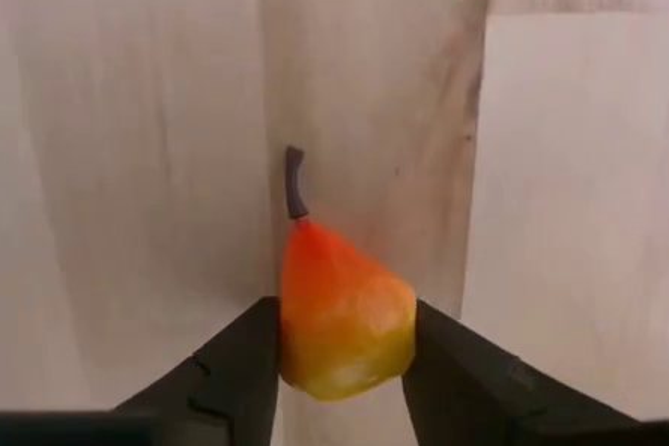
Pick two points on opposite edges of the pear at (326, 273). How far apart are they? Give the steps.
Real span ≈ 2.4 cm
Edges: (281, 272), (397, 275)
Span in pixels = √((397 - 281)² + (275 - 272)²) = 116 px
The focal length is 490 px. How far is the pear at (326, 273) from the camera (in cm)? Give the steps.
Depth = focal length · real span / span in pixels = 490 · 2.4 / 116 = 10.1 cm
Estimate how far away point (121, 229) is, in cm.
10.5
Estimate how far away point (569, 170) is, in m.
0.11
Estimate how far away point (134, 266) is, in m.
0.11
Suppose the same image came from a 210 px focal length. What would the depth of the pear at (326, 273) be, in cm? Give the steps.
Depth = focal length · real span / span in pixels = 210 · 2.4 / 116 = 4.3 cm
